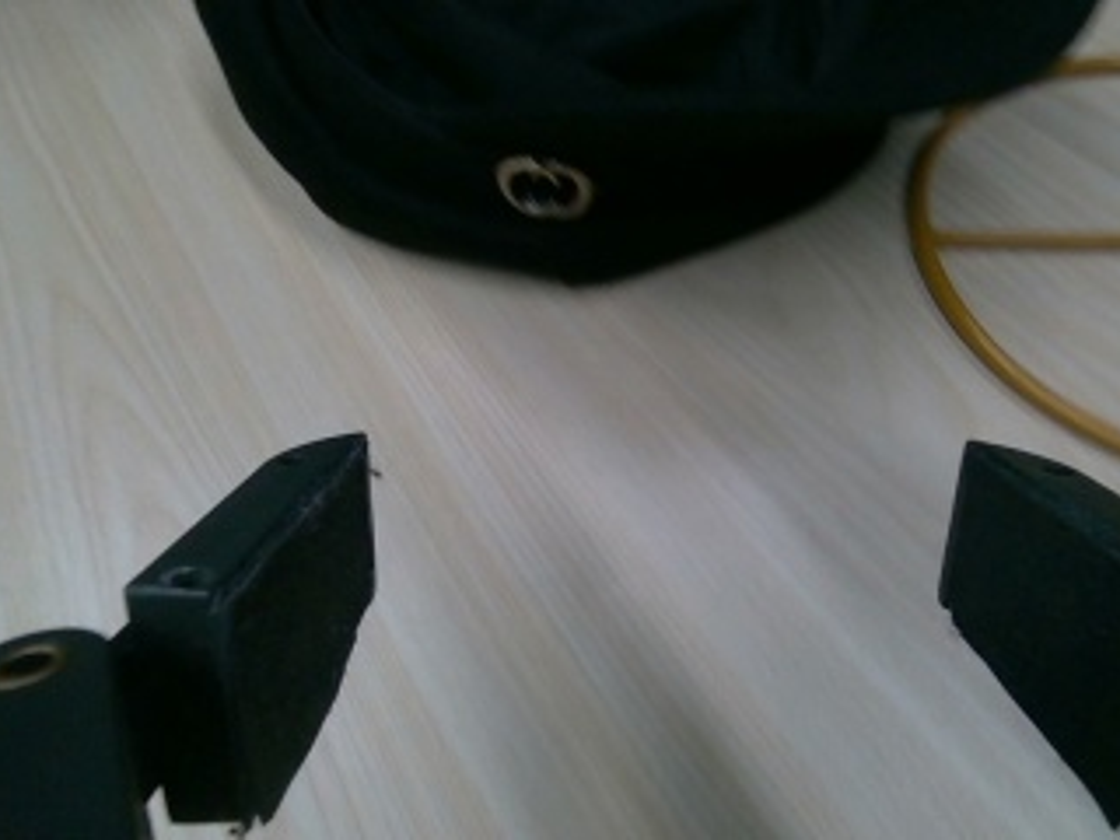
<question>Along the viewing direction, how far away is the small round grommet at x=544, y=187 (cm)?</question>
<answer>about 19 cm</answer>
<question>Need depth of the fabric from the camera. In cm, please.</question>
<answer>about 19 cm</answer>
